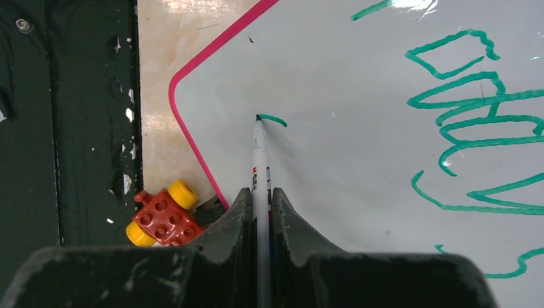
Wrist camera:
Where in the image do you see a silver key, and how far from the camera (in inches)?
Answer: This photo doesn't show any silver key.
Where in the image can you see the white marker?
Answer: (x=259, y=160)
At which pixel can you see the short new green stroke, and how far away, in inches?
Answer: (x=272, y=119), 7 inches
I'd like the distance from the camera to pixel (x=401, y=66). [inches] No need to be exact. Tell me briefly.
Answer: Somewhere near 5 inches.
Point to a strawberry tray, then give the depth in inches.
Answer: There isn't a strawberry tray in this view.
